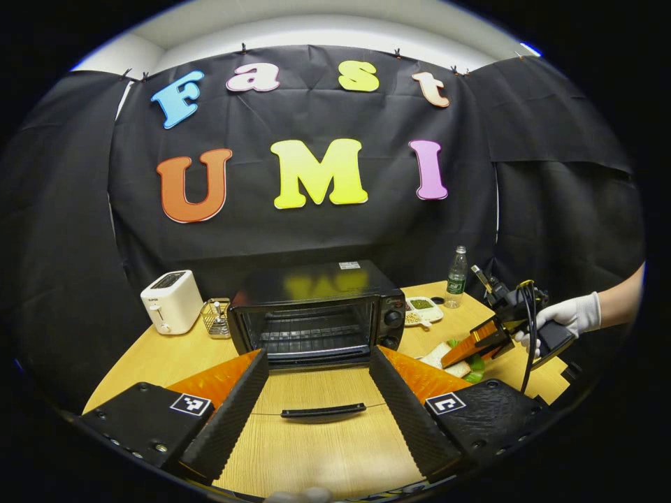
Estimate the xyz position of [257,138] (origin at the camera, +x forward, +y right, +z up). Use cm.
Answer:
(65.0, -26.2, 45.0)

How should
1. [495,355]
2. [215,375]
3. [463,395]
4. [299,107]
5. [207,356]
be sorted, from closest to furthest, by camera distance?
1. [463,395]
2. [215,375]
3. [495,355]
4. [207,356]
5. [299,107]

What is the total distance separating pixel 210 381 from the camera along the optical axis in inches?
3.27

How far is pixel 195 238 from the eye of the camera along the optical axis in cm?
64.7

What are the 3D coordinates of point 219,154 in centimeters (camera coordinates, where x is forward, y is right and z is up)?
(62.6, -39.3, 38.5)

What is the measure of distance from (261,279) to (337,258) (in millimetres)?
349

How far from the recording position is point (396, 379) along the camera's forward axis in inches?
3.73

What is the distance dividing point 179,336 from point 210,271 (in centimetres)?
28.8

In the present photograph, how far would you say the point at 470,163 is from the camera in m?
0.780

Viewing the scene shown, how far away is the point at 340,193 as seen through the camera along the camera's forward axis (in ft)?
2.431

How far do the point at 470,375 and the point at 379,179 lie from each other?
719 mm

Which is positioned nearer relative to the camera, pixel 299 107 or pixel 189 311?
pixel 189 311

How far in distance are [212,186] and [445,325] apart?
858mm

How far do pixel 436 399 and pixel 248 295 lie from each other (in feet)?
1.226

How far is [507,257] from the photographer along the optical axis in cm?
78.8

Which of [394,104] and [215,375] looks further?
[394,104]

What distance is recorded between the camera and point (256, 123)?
634 millimetres

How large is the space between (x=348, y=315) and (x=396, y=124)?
0.794 meters

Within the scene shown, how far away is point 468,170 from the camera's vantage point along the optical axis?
788mm

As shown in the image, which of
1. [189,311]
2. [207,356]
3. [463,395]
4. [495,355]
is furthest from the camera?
[189,311]

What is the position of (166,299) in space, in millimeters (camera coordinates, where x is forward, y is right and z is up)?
(427, -418, -133)

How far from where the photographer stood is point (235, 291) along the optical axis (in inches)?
28.12
